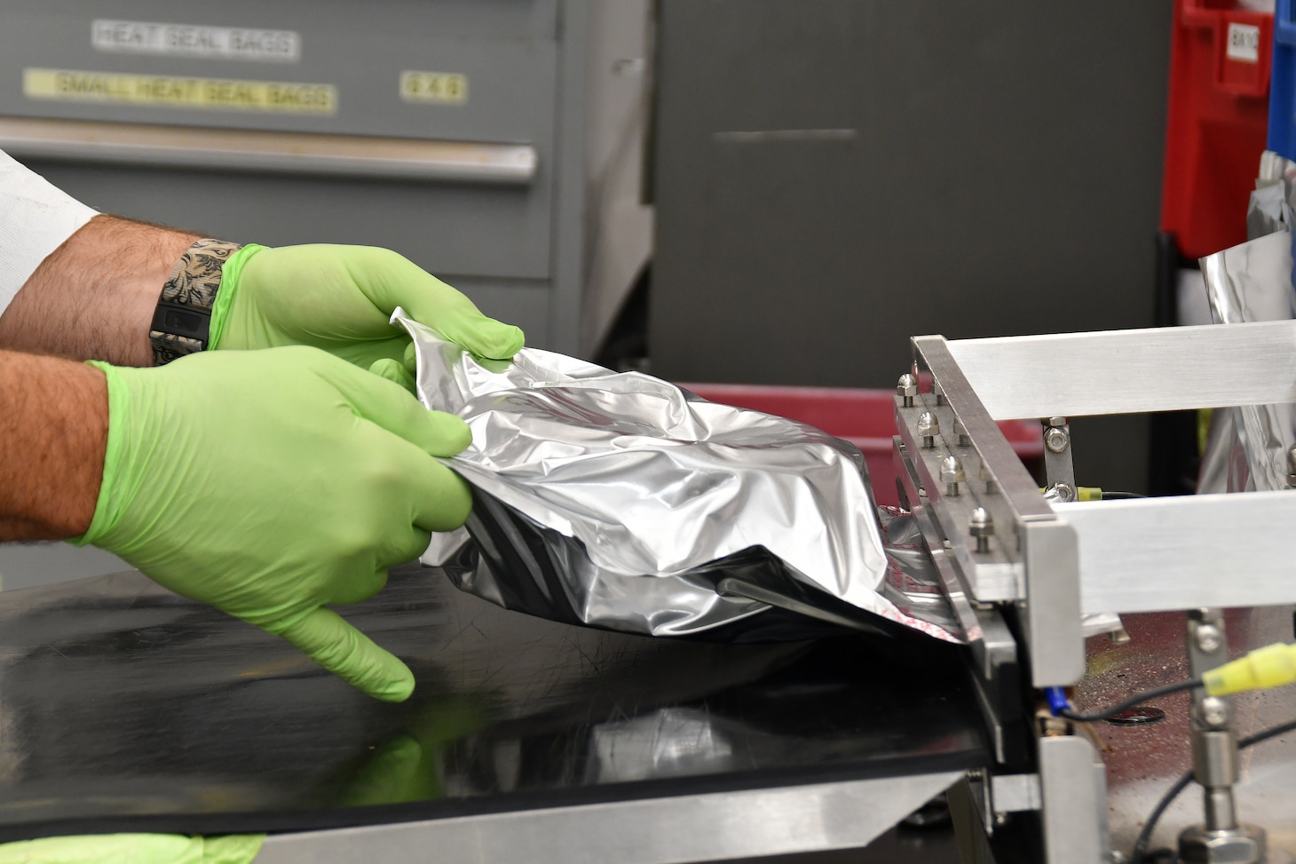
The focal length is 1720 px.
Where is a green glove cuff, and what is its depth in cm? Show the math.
Location: (110, 458)
Opposite edges: (96, 541), (117, 368)
Size in the image = sqrt((117 - 96)^2 + (541 - 368)^2) = 174 px
Physical size: about 7.9 cm
Depth = focal length * physical size / size in the image = 1720 * 7.9 / 174 = 78.1 cm
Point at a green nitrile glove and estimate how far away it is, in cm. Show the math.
Location: (276, 490)
Opposite edges: (109, 428), (424, 545)
Size in the image = sqrt((424 - 109)^2 + (545 - 428)^2) = 336 px
Physical size: about 15.6 cm
Depth = focal length * physical size / size in the image = 1720 * 15.6 / 336 = 79.9 cm
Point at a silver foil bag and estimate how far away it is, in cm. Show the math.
Location: (661, 509)
Opposite edges: (424, 404), (941, 598)
Size in the image = sqrt((941 - 424)^2 + (598 - 404)^2) = 552 px
Physical size: about 26.0 cm
Depth = focal length * physical size / size in the image = 1720 * 26.0 / 552 = 81.0 cm
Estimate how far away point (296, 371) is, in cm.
82.0
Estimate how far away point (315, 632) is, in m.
0.804
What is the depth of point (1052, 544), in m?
0.663
